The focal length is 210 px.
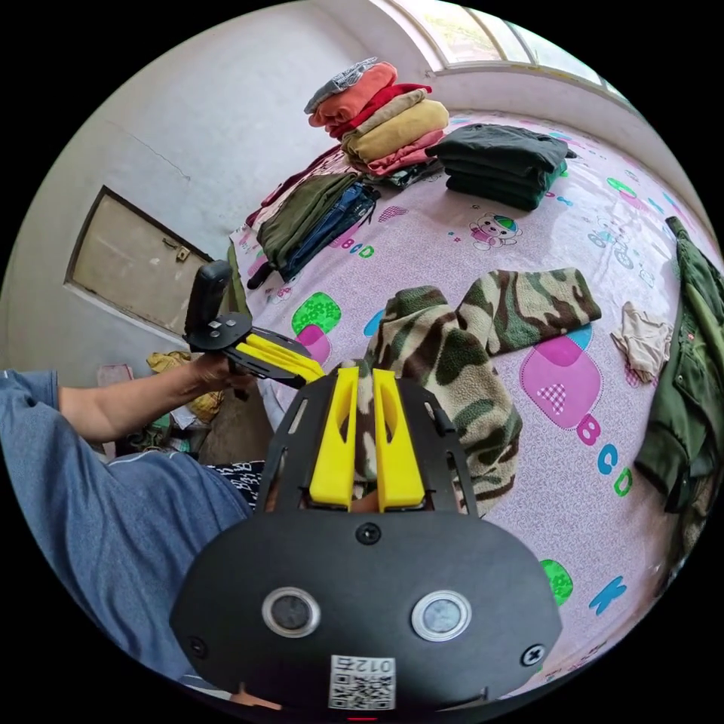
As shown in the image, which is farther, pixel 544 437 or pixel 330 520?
pixel 544 437

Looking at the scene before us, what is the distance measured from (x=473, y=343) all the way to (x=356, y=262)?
1.499 feet

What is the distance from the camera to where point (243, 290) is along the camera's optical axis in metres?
0.927

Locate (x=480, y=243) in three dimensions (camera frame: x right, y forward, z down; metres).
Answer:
(0.284, 0.421, -0.303)

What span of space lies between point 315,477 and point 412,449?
0.036 m

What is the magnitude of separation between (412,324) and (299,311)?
41.9 centimetres

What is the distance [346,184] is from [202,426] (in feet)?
9.991

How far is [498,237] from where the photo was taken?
0.403 meters

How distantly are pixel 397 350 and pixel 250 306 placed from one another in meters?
0.763

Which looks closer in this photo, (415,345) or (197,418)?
(415,345)

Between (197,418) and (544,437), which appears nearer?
(544,437)

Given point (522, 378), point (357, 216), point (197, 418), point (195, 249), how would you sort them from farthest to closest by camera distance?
point (197, 418) > point (195, 249) > point (357, 216) > point (522, 378)

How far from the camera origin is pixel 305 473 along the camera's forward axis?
6.4 centimetres

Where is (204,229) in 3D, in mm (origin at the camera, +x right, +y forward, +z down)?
(-1493, 1373, -1284)

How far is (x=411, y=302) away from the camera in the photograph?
1.027 ft

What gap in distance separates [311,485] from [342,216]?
83.4cm

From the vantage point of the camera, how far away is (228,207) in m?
1.361

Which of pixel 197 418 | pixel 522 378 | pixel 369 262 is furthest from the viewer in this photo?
pixel 197 418

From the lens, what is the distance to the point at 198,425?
2.238 meters

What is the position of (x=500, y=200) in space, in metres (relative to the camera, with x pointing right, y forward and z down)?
(0.393, 0.420, -0.486)

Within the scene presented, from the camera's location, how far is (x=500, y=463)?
25.6cm

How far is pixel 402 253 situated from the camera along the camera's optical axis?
0.515 metres

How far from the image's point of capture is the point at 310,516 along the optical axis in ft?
0.155
